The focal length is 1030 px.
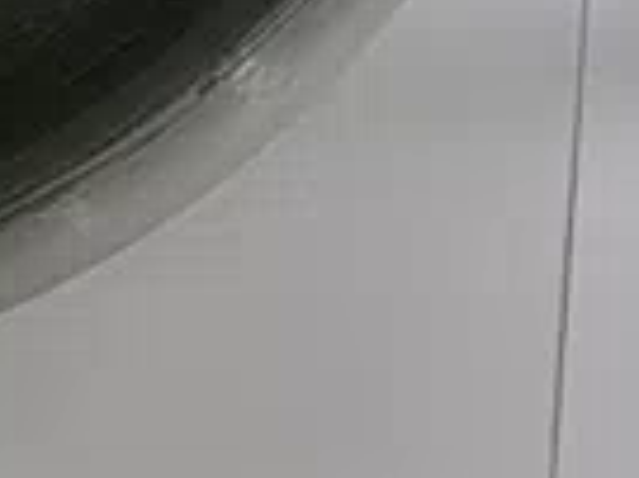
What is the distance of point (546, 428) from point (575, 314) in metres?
0.050

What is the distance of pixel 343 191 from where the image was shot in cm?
45.6

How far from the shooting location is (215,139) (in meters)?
0.121

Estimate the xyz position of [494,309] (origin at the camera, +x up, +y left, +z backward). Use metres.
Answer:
(-0.031, -0.072, -0.458)

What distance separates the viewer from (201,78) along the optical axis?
11.7 cm

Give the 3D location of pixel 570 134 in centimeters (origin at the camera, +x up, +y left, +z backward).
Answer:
(4.3, -10.3, -47.1)

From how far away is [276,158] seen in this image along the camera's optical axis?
0.453 metres

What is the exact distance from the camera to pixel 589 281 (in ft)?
1.523

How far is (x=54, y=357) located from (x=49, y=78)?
1.027 feet

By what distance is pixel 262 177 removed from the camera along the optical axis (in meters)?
0.452

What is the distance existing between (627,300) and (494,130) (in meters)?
0.091

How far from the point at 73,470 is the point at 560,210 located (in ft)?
0.776

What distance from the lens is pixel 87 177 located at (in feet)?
0.371

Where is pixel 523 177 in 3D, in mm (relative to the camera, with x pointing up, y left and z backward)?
(25, -83, -466)

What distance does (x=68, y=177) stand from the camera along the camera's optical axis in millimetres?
112

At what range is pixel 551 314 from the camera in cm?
46.1

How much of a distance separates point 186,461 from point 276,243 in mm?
102
